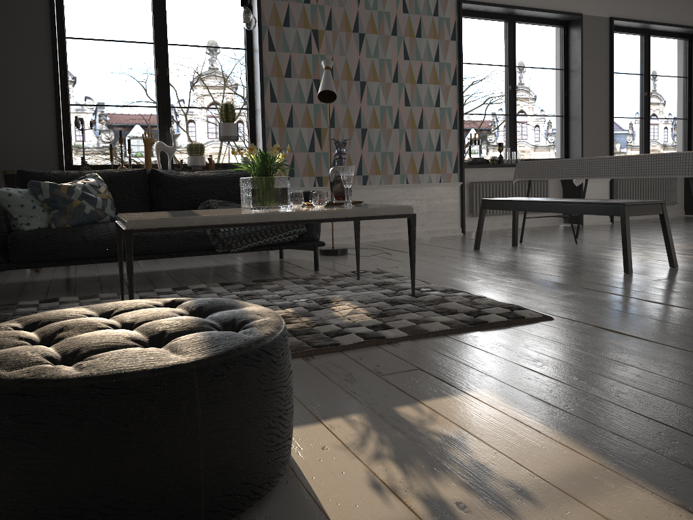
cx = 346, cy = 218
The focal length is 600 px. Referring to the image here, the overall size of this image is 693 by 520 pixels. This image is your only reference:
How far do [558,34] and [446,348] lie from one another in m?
6.61

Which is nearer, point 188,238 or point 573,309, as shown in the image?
point 573,309

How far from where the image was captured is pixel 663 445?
1.43m

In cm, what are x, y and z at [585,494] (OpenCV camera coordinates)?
(49, 56, 122)

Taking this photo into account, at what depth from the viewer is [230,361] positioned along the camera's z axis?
1.12 m

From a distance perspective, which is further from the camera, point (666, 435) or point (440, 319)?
point (440, 319)

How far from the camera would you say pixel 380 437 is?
4.96ft

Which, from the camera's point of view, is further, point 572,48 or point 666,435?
point 572,48

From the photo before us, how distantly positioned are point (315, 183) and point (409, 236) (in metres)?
3.02

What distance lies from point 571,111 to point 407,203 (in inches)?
106

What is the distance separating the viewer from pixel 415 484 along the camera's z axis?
128 cm

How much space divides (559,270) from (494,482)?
3035mm

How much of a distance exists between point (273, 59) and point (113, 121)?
31035mm

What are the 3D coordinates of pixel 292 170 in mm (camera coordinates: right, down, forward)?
(-544, -480, 5983)

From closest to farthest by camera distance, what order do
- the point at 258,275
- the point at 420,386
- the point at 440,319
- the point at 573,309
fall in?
1. the point at 420,386
2. the point at 440,319
3. the point at 573,309
4. the point at 258,275

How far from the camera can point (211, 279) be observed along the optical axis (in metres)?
4.08

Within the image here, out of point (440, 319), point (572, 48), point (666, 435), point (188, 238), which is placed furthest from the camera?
point (572, 48)

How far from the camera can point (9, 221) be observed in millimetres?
3728

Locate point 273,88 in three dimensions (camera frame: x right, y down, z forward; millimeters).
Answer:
(-713, -1280, 5867)

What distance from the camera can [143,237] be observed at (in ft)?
12.5

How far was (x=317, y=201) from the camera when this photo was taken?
10.9 feet

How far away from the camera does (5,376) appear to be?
1.02 meters

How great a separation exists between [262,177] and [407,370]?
1447 mm
